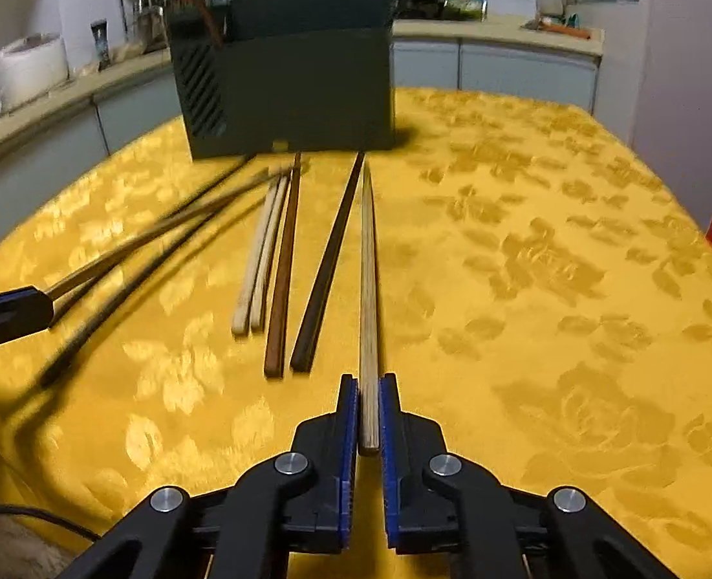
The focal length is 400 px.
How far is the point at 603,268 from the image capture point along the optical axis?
20.4 cm

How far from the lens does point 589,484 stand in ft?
0.37

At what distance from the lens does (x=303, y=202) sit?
0.28 metres

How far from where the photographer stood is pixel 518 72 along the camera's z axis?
87.9 cm

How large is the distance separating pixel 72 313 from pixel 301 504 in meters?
0.22

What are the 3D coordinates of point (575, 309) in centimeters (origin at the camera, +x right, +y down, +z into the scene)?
(11.1, 1.0, 18.1)

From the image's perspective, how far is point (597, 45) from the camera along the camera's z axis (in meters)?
0.75

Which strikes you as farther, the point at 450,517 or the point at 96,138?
the point at 96,138

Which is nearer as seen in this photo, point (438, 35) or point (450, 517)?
point (450, 517)

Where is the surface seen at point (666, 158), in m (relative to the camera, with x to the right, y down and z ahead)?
(0.691, -0.295, 0.656)

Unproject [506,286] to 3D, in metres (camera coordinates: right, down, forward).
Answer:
(0.078, -0.001, 0.197)

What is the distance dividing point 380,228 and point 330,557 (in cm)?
19.0

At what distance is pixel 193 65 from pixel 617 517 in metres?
0.44

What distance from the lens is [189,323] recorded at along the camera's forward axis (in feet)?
0.62

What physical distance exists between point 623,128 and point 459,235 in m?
0.78

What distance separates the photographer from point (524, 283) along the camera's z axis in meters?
0.20

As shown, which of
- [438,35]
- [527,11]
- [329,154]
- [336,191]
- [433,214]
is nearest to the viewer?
[433,214]

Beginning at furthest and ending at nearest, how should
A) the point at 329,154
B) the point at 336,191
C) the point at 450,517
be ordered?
the point at 329,154, the point at 336,191, the point at 450,517

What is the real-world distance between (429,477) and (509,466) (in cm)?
7.0

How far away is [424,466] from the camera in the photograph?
74mm

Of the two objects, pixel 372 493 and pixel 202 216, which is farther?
pixel 202 216

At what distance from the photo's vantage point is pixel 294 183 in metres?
0.31

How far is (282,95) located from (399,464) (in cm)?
33.6
